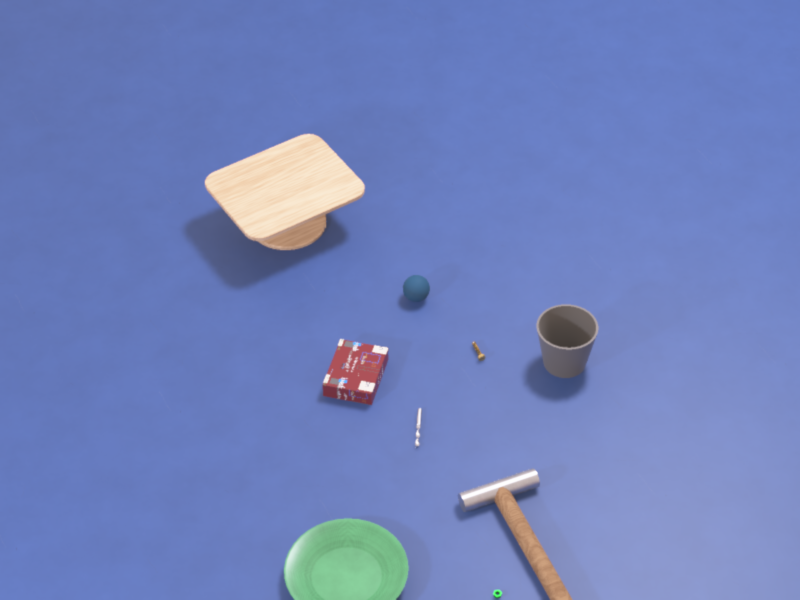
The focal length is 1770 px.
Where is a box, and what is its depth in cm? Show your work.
Location: (355, 372)
Edge pixels: (331, 363), (380, 380)
Span in pixels = √((380 − 331)² + (380 − 363)²) = 52 px
Physical span ≈ 7.8 cm
Depth = focal length × physical span ÷ span in pixels = 1770 × 7.8 ÷ 52 = 265.5 cm
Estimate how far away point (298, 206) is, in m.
2.69
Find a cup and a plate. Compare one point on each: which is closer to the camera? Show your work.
Cup: at (566, 339), depth ≈ 258.6 cm
Plate: at (346, 563), depth ≈ 233.0 cm
Depths: 233.0 < 258.6
Answer: plate
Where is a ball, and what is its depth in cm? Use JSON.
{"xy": [416, 288], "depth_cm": 263.7}
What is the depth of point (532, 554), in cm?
231.2
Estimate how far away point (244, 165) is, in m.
2.76
